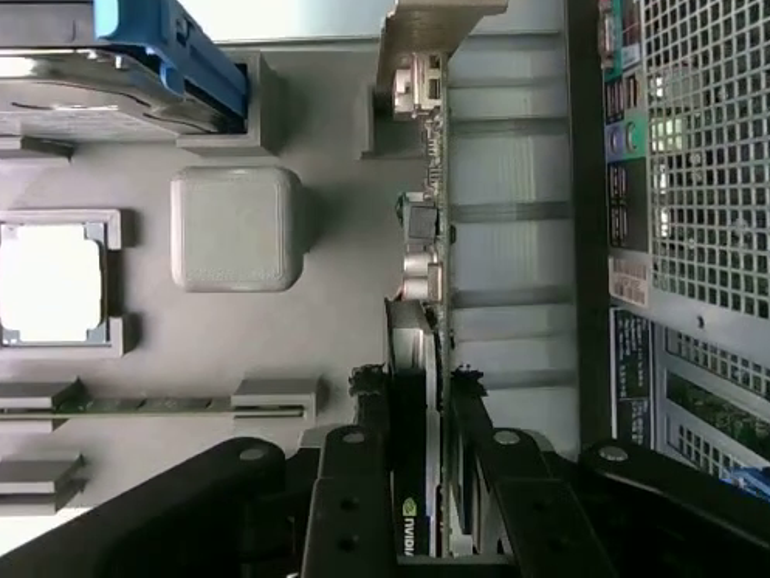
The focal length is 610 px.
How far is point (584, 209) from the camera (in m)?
0.27
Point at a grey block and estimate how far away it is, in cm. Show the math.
Location: (17, 485)
Edge pixels: (26, 460), (28, 515)
Span in the image = sqrt((28 - 26)**2 + (515 - 460)**2) = 55 px
Physical span ~ 2.5 cm
Distance from the camera = focal length * physical span / span in the image = 610 * 2.5 / 55 = 27.7 cm
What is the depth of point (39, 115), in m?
0.18
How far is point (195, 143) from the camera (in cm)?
23.8
